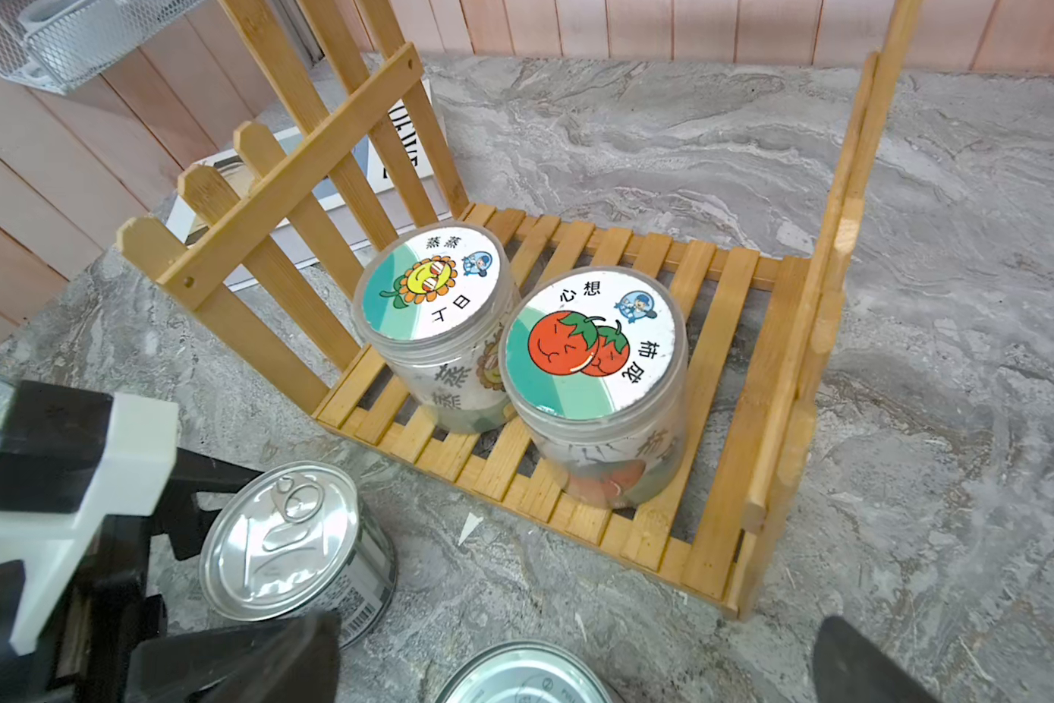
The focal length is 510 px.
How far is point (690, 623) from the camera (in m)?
0.253
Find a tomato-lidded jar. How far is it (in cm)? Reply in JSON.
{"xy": [595, 341], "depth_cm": 22.4}
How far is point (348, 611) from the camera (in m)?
0.256
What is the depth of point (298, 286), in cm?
31.1
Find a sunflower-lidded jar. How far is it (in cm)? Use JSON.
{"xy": [438, 287], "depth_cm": 26.1}
